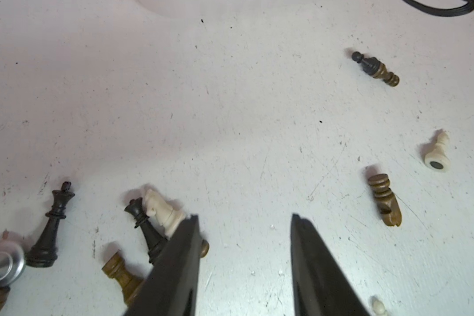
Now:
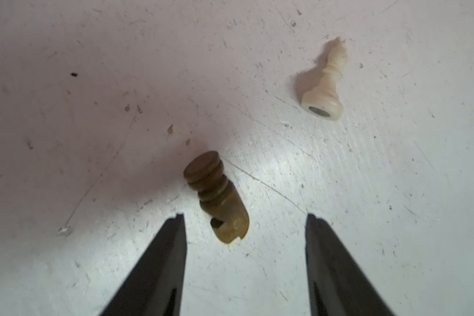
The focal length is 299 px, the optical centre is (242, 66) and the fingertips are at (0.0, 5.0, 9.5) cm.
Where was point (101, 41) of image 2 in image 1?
[332, 108]
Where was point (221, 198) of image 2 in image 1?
[388, 198]
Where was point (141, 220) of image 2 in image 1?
[343, 204]
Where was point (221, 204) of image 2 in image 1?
[389, 201]
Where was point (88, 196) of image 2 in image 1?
[321, 183]
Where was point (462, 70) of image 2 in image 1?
out of view
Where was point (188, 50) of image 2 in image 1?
[368, 120]
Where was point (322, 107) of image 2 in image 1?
[439, 161]
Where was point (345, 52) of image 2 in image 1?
[447, 136]
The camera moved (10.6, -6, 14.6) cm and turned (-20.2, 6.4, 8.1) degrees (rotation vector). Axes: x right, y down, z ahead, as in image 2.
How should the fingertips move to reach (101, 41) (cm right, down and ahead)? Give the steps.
Match in image 1: (332, 108)
Lens distortion: small
With the camera's turn undone = (332, 108) rotated by (20.2, -6.4, -8.1) degrees = (295, -9)
Parallax in x = 295 − 101 = 194 px
Pixels from centre = 295 − 242 = 53 px
Depth = (focal length × move right − pixels from centre × move ahead) / parallax = (299 × 10.6 − 53 × 14.6) / 194 = (3169.4 − 773.8) / 194 = 2395.6 / 194 = 12.3 cm
Right of the camera = (x − centre x) × depth / focal length = (101 − 242) × 12.3 / 299 = -5.8 cm
Down from the camera = (y − centre y) × depth / focal length = (41 − 66) × 12.3 / 299 = -1.0 cm
Offset = (right, down, depth) − fingertips = (-5.8, -1.0, 12.3) − (0.0, 5.0, 9.5) = (-5.8, -6.0, 2.8) cm
If I closed now, would that point be between the fingertips? no
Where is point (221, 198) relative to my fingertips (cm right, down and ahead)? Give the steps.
Match in image 1: (388, 198)
Lens distortion: small
With the camera's turn undone = (388, 198) rotated by (20.2, -6.4, -8.1) degrees = (348, 65)
Parallax in y = 65 − 198 = -133 px
Pixels from centre = 65 − 66 = -1 px
Depth = (focal length × move down − pixels from centre × move ahead) / parallax = (299 × (-6) − (-1) × 14.6) / (-133) = (-1794 − (-14.6)) / (-133) = -1779.4 / (-133) = 13.4 cm
Right of the camera ≈ -0.9 cm
Down from the camera ≈ 5.6 cm
Offset = (right, down, depth) − fingertips = (-0.9, 5.6, 13.4) − (0.0, 5.0, 9.5) = (-0.9, 0.6, 3.9) cm
If I closed now, would that point be between the fingertips? no
